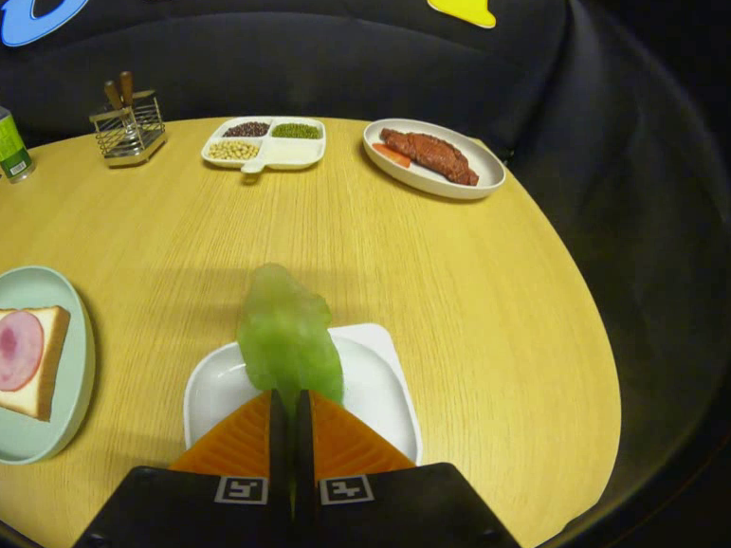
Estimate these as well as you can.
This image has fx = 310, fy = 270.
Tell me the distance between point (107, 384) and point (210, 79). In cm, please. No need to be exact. 59 centimetres.
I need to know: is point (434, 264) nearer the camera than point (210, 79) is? Yes.
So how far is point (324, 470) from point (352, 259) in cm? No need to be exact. 22 centimetres.
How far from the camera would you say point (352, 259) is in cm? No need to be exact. 28 centimetres.
